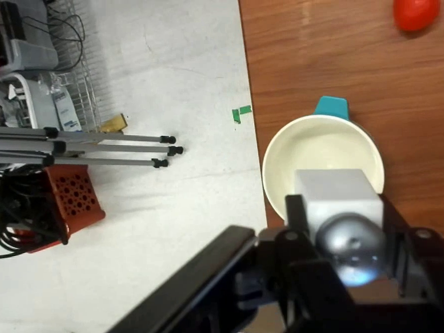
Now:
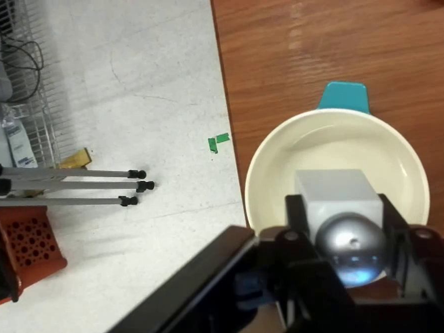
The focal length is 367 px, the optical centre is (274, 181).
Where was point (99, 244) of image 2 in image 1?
[134, 199]
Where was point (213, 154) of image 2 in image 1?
[237, 125]
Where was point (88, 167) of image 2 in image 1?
[125, 131]
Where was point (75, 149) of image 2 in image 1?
[113, 114]
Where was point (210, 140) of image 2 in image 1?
[234, 111]
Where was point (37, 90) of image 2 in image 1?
[80, 60]
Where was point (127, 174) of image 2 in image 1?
[159, 139]
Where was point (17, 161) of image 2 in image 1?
[63, 124]
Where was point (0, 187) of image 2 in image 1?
[57, 148]
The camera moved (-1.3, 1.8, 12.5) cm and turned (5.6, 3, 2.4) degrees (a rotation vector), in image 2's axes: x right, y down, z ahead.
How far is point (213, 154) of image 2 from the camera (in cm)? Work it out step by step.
In image 1: (237, 125)
Lens distortion: small
With the camera's turn undone = (237, 125) rotated by (-5.6, -3, -2.4) degrees = (216, 163)
Parallax in y = 163 - 154 = 9 px, too small to triangulate
Depth by eye ~ 113.9 cm
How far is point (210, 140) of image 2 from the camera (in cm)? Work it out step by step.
In image 1: (234, 111)
Lens distortion: small
With the camera's turn undone = (234, 111) rotated by (-5.6, -3, -2.4) degrees = (213, 149)
Parallax in y = 149 - 140 = 9 px, too small to triangulate
Depth by eye ~ 113.5 cm
